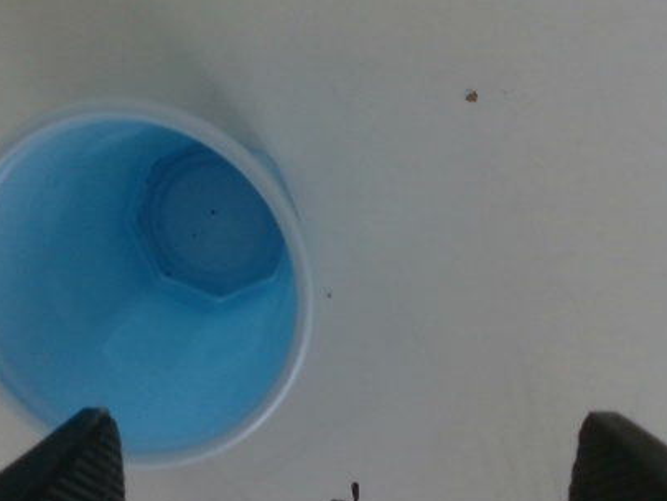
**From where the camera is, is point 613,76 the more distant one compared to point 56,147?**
yep

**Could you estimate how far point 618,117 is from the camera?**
0.206 m

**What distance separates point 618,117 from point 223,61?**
0.108 m

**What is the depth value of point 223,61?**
0.206 m

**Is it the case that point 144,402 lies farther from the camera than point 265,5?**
nope

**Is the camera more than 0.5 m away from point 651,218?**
nope

